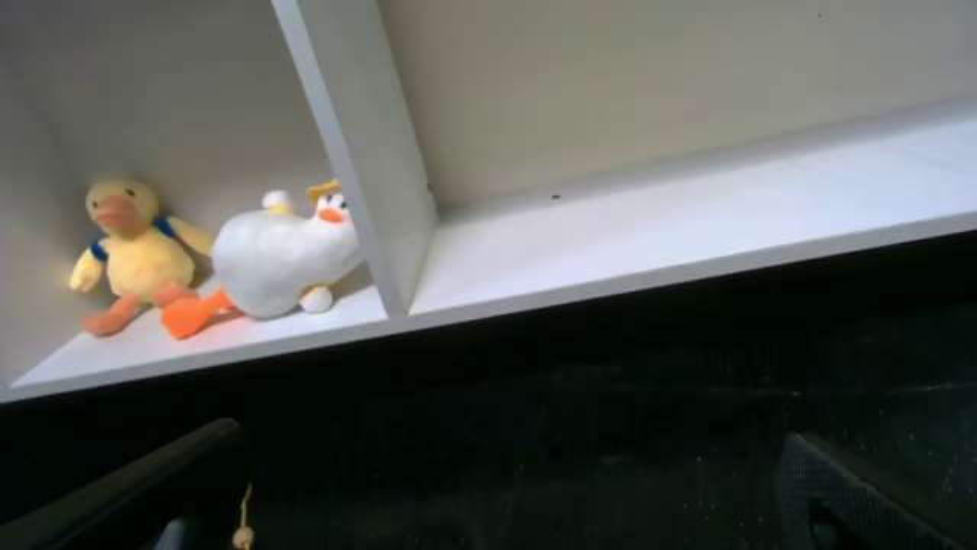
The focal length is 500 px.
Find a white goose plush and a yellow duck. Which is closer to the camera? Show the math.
White goose plush: pixel (283, 254), depth: about 33.3 cm
Yellow duck: pixel (141, 254), depth: about 41.9 cm
Comparison: 33.3 < 41.9
Closer: white goose plush
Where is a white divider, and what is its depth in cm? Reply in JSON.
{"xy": [333, 28], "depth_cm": 28.0}
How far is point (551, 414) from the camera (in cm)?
33.9
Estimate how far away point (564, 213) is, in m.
0.416
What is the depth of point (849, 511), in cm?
6.7
